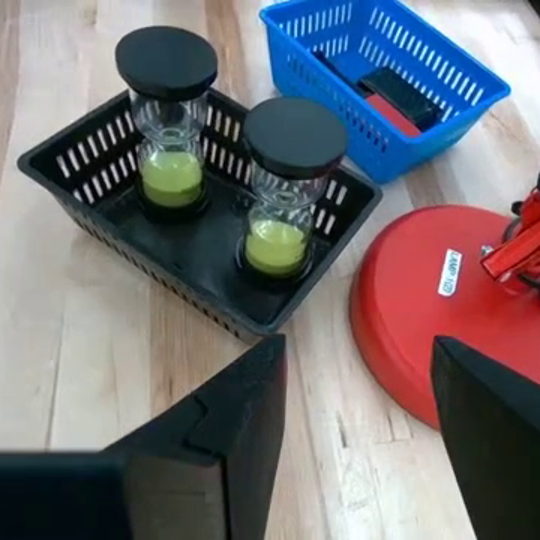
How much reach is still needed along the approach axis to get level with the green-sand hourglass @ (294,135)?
Looks like 12.4 centimeters.
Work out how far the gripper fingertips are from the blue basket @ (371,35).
Close to 36.7 centimeters.
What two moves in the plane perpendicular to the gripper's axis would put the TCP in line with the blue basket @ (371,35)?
Aligning the claw with the blue basket @ (371,35) in the gripper's own frame takes 3.5 centimeters right and 9.9 centimeters up.
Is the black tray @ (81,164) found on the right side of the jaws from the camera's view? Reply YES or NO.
NO
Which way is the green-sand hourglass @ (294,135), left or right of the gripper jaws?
Going by the photo, left.
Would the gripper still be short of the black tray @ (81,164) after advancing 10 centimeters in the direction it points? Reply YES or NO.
YES
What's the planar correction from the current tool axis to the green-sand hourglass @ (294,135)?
Move the gripper 2.0 centimeters left and 3.7 centimeters up.
